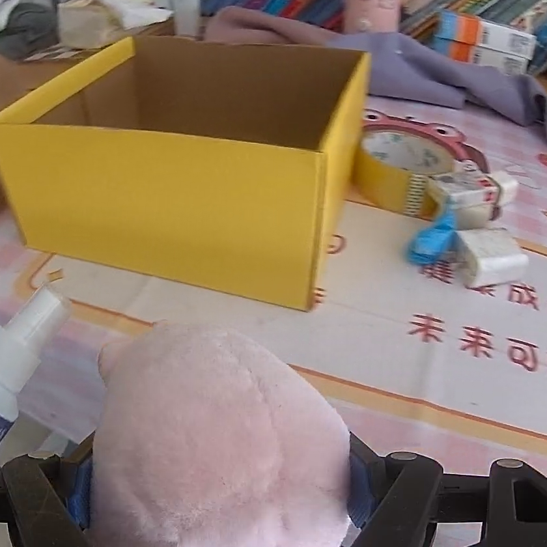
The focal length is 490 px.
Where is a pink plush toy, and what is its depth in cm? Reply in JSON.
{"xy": [217, 445], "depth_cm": 9.6}
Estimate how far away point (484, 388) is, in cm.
27.2
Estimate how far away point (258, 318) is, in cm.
32.0
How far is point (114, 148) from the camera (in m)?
0.275
